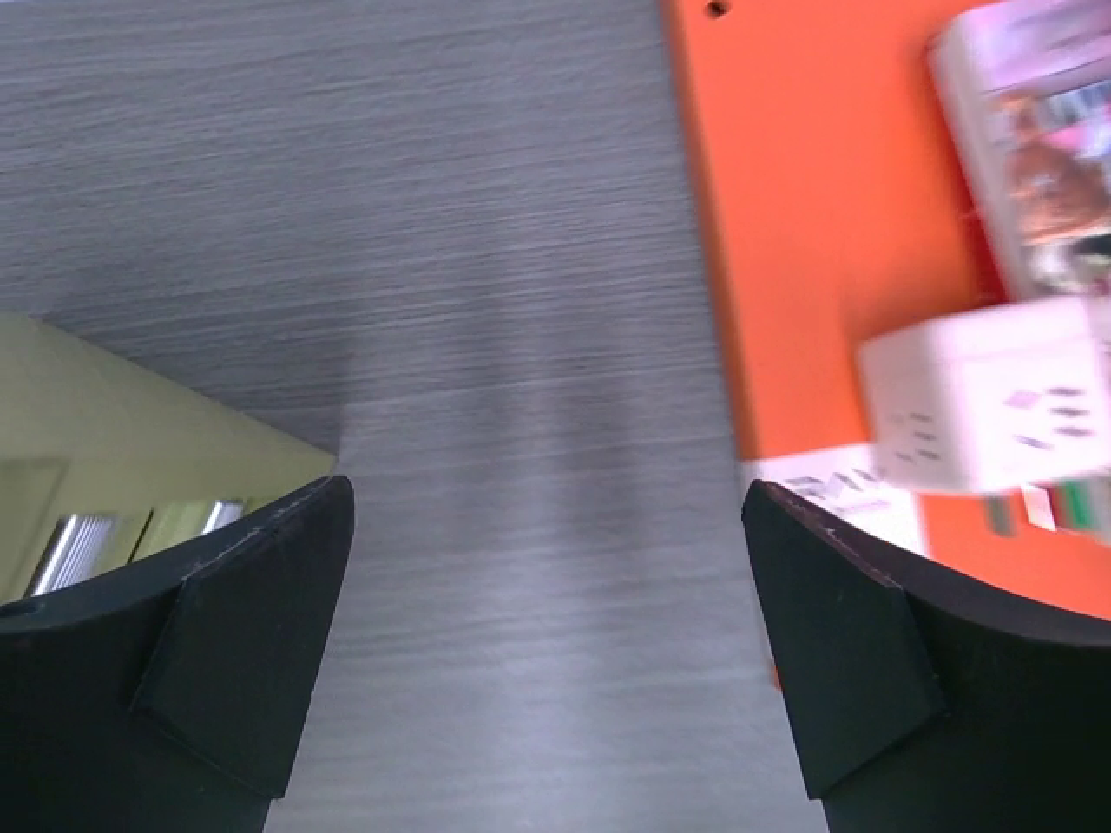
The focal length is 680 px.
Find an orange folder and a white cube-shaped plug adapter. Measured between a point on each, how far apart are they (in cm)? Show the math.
Orange folder: at (827, 181), depth: about 26.8 cm
White cube-shaped plug adapter: at (990, 403), depth: about 20.8 cm
Gap in the image plane: about 9.3 cm
Depth gap = 26.8 - 20.8 = 6.0 cm
Straight-line distance = sqrt(gap in the image plane^2 + depth gap^2) = sqrt(9.3^2 + 6.0^2) = 11.1 cm
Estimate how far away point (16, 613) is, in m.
0.07
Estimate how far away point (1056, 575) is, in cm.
26.0
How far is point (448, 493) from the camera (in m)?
0.28
